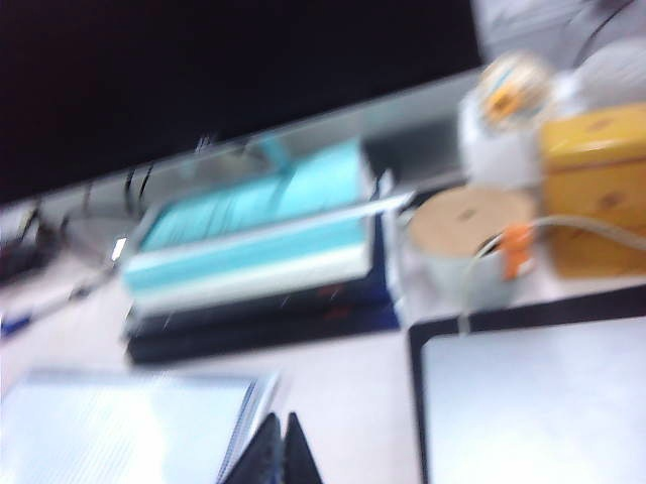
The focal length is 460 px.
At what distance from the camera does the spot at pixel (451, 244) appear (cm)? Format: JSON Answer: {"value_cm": 38.2}
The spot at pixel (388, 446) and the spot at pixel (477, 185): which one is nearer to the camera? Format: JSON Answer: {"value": "spot at pixel (388, 446)"}
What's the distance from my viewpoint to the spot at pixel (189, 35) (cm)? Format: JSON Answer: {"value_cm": 40.2}
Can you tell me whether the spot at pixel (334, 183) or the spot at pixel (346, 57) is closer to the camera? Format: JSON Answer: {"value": "spot at pixel (346, 57)"}
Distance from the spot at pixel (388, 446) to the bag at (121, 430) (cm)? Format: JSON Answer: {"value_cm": 25.0}
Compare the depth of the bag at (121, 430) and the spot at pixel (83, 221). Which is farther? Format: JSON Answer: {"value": "spot at pixel (83, 221)"}
